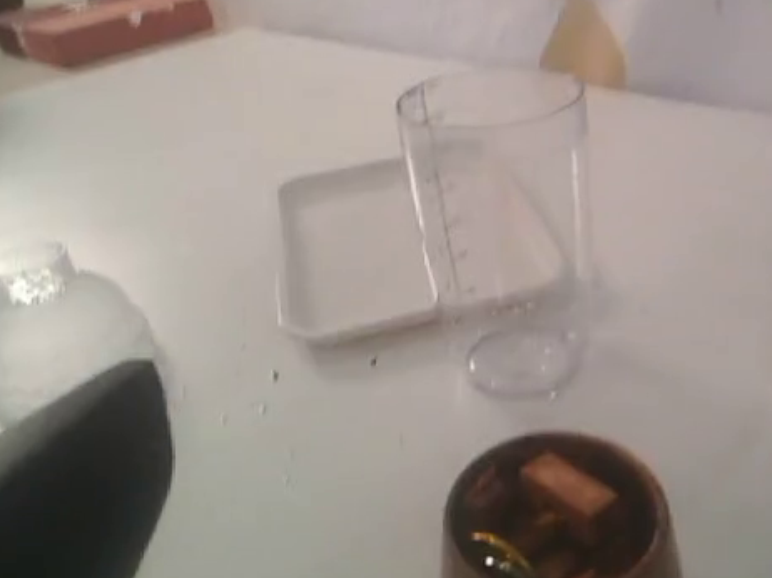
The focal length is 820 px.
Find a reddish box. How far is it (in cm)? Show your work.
Location: (106, 24)
Endpoints: (1, 48), (209, 5)
Apparent size = √((209 − 1)² + (48 − 5)²) = 212 px
True size ≈ 31.8 cm
Distance from the camera = focal length × true size / apparent size = 820 × 31.8 / 212 = 123.0 cm
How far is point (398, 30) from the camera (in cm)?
101.0
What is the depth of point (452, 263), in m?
0.385
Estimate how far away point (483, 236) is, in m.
0.374
